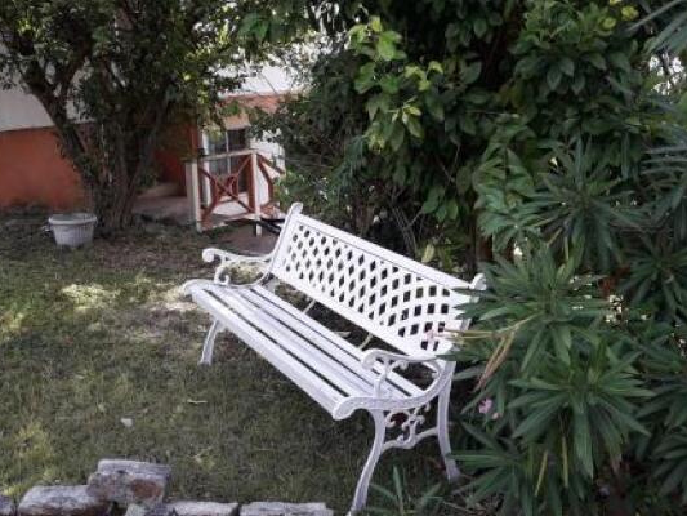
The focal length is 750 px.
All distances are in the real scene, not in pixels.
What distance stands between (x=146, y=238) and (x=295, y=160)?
345 cm

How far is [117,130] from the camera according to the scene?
7.64 m

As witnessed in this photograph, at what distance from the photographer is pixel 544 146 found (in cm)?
307

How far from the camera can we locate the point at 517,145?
3.18 metres

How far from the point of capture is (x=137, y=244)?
7679 mm

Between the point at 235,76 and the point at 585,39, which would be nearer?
the point at 585,39

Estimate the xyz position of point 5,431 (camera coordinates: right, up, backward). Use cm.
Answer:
(-169, -87, -381)

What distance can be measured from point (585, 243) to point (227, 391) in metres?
2.44

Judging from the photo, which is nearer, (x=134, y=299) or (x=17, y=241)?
(x=134, y=299)

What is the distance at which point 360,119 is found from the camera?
4.26 meters

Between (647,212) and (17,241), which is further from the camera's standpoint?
(17,241)

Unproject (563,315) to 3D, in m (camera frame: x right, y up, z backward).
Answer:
(0.64, -0.17, -2.16)

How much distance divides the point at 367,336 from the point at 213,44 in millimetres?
4007

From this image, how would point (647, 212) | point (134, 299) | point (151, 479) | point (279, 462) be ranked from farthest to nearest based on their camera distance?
point (134, 299) → point (279, 462) → point (151, 479) → point (647, 212)

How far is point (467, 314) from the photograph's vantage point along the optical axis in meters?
2.51

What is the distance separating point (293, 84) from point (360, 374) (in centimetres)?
323

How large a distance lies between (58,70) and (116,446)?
15.9ft

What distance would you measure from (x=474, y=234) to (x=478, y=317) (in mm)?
1332

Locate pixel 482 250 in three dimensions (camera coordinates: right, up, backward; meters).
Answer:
(0.70, 0.04, -3.80)

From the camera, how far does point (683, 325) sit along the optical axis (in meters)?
2.26

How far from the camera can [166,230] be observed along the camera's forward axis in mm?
8426

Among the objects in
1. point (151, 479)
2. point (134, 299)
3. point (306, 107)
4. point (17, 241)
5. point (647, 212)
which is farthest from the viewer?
point (17, 241)

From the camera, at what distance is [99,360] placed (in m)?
4.69
